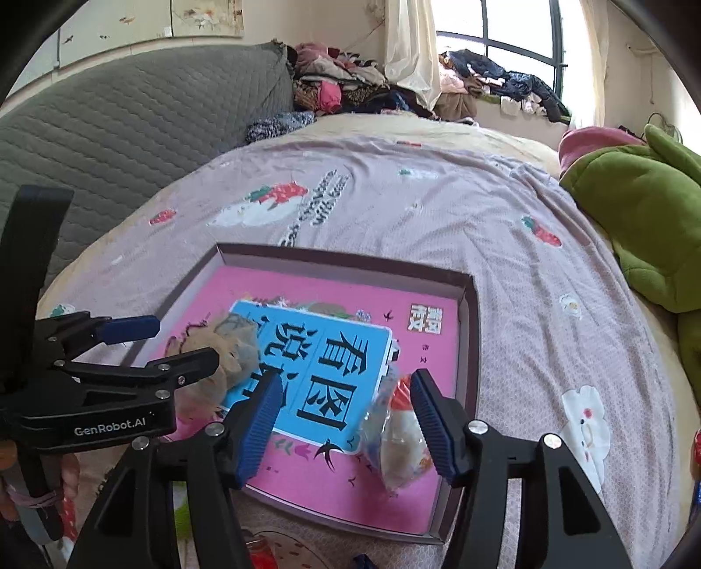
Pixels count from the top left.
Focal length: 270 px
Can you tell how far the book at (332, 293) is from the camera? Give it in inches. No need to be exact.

Maybe 11 in.

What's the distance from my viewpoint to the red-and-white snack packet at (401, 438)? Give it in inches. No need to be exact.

It's roughly 5 in from the lens.

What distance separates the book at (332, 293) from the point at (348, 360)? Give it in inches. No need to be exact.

Looks like 3 in.

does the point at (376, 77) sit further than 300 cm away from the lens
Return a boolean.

false

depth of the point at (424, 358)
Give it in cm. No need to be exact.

Looks like 21 cm.

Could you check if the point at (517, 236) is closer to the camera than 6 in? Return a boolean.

false

